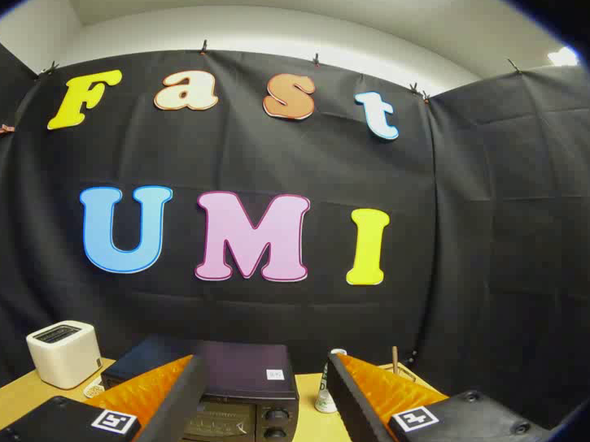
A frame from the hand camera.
distance from camera to the dark toaster oven at 244,397 (inches) = 11.8
the white toaster at 63,352 z-depth (inches) = 14.0
the spot at 330,177 distance from lens (inches) = 38.5
d(the spot at 330,177, the white toaster at 63,352) (inches) = 41.0
estimated depth of the spot at 86,197 (inches) = 27.0
the spot at 216,131 to the spot at 107,179 depth separation (inches) = 5.8
